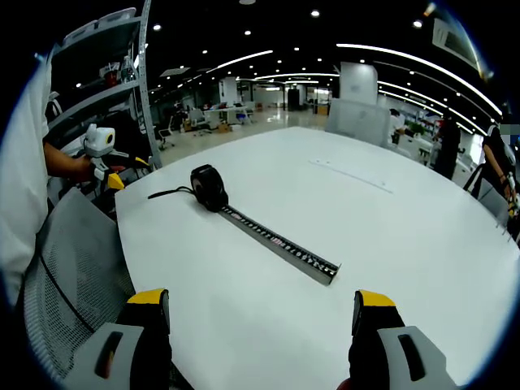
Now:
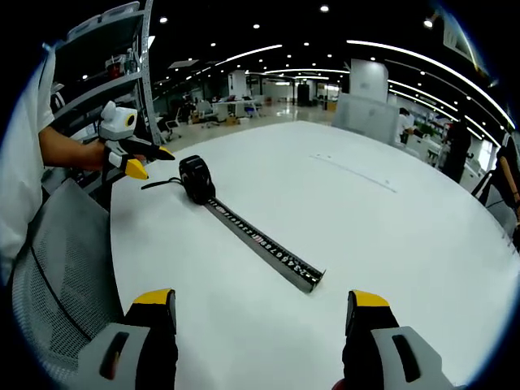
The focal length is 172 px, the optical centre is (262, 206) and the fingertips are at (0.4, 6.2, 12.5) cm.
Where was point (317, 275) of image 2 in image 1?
[334, 269]
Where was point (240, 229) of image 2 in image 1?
[259, 233]
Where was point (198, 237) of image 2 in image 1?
[218, 243]
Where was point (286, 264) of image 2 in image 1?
[306, 261]
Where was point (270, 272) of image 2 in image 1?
[290, 270]
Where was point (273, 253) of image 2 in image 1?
[293, 253]
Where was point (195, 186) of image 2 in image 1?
[209, 194]
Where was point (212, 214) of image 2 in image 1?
[227, 220]
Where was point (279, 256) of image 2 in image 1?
[299, 255]
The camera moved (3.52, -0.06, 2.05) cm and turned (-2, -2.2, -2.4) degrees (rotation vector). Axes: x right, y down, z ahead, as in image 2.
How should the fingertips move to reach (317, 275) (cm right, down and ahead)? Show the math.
Match in image 1: (334, 269)
Lens distortion: too large to triangulate
Depth ≈ 18.3 cm
Right of the camera ≈ 6.4 cm
Down from the camera ≈ 8.1 cm
From the fingertips = (right, down, depth) − fingertips = (6.4, 8.1, 18.3) − (0.4, 6.2, 12.5) = (6.0, 1.9, 5.8) cm
Would closing now pinch that exact spot? no
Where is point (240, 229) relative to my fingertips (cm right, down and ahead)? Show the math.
Match in image 1: (259, 233)
Lens distortion: small
Without the rotation = (259, 233) rotated by (2, 2.2, 2.4) degrees = (265, 227)
Shift in x = 265 − 240 = 25 px
Pixels from centre = 265 − 262 = 3 px
Depth = (focal length × move right − pixels from centre × move ahead) / shift = (172 × 3.52 − 3 × 2.05) / 25 = (605.44 − 6.15) / 25 = 599.29 / 25 = 24.0 cm
Right of the camera = (x − centre x) × depth / focal length = (240 − 262) × 24.0 / 172 = -3.1 cm
Down from the camera = (y − centre y) × depth / focal length = (229 − 206) × 24.0 / 172 = 3.2 cm
From the fingertips = (right, down, depth) − fingertips = (-3.1, 3.2, 24.0) − (0.4, 6.2, 12.5) = (-3.5, -3.0, 11.5) cm
Would closing now pinch that exact spot? no
